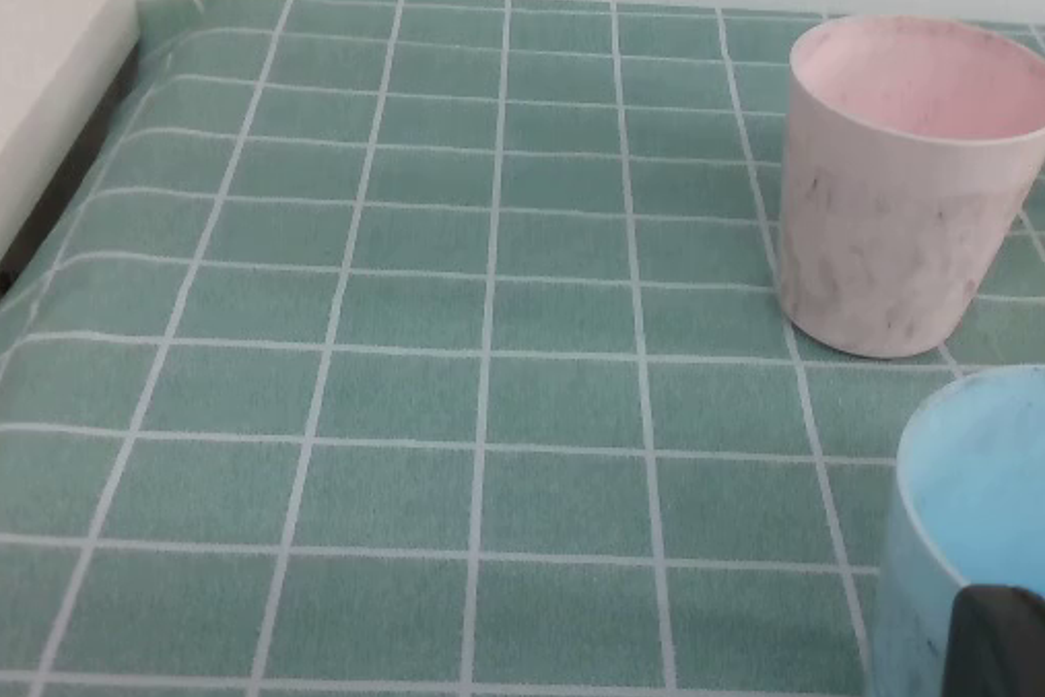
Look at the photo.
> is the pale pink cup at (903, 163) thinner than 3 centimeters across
no
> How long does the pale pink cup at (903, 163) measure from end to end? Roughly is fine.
10 centimeters
